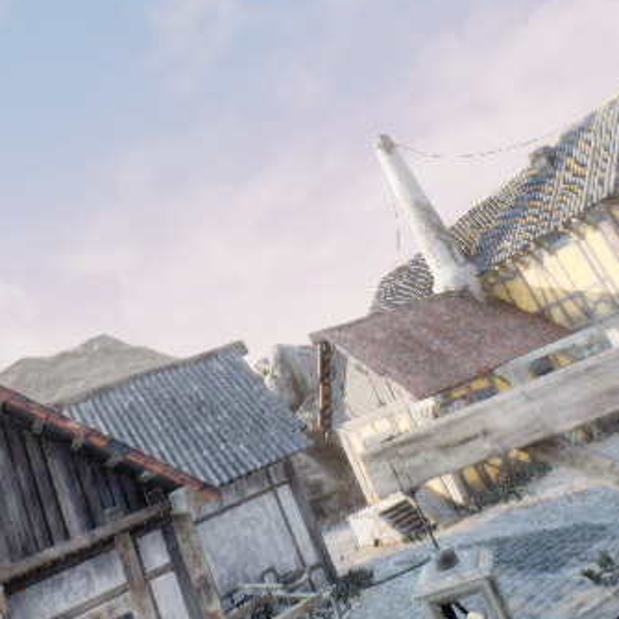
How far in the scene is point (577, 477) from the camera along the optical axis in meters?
14.8

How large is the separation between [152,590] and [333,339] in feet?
38.8

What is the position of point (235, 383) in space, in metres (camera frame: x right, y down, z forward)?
(-1.89, 1.81, 14.47)

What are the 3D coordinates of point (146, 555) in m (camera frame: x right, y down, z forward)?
(-1.88, 2.79, 6.64)

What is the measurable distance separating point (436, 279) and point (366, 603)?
487 inches

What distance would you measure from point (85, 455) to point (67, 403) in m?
7.49

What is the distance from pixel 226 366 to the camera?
49.4ft

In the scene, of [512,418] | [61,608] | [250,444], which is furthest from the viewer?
[250,444]

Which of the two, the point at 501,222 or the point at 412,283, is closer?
the point at 501,222

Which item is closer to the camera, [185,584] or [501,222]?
[185,584]

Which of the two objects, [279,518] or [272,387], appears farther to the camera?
[272,387]

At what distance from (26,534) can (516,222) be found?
18.2 meters

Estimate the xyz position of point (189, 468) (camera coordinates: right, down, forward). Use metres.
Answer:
(-2.52, 3.24, 11.99)

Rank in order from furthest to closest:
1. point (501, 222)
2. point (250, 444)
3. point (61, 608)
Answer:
point (501, 222) → point (250, 444) → point (61, 608)

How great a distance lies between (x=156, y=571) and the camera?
6599mm

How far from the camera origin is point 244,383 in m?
14.5

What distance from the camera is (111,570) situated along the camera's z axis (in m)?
6.42

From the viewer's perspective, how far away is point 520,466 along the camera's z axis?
16.9 m

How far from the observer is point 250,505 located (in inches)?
504

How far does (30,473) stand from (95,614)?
163cm

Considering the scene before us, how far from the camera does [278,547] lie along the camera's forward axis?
1276cm

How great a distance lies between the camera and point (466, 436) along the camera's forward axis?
2442 millimetres

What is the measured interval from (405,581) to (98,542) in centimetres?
737
